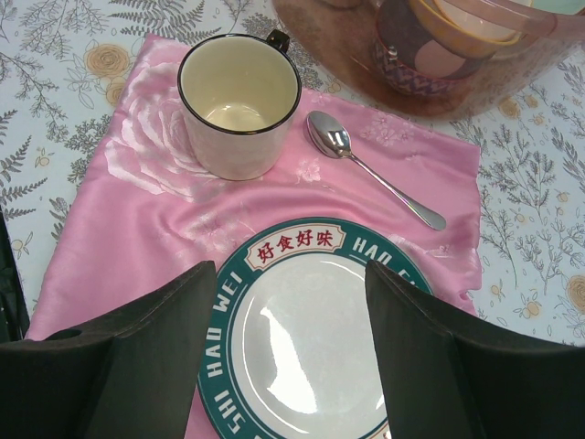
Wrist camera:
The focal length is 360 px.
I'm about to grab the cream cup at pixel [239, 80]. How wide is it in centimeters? approx. 8.4 centimeters
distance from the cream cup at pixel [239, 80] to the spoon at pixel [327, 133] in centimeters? approx. 9.4 centimeters
